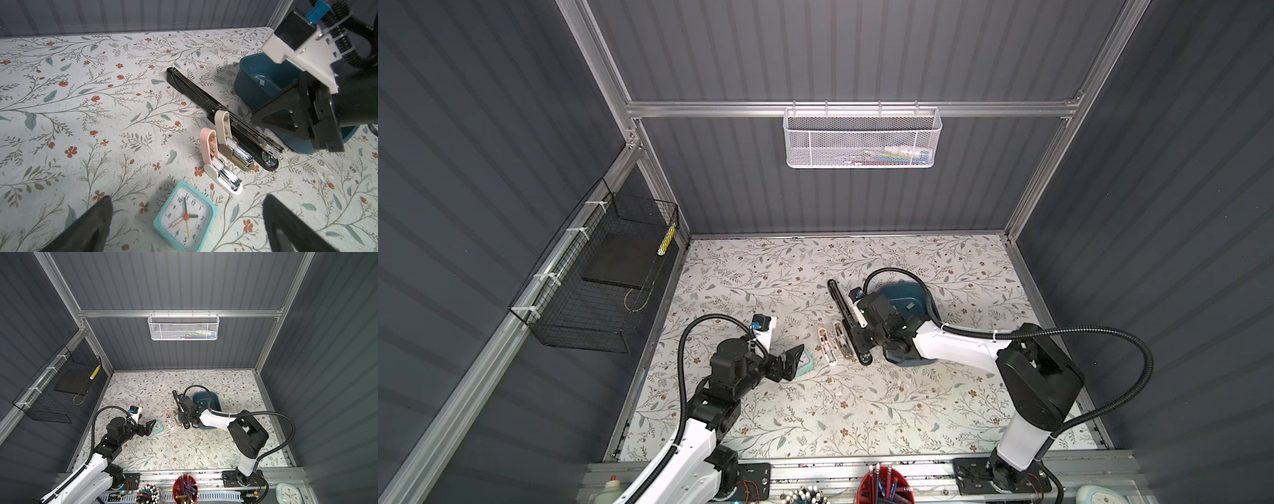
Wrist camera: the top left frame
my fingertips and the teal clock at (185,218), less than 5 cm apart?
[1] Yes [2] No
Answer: [2]
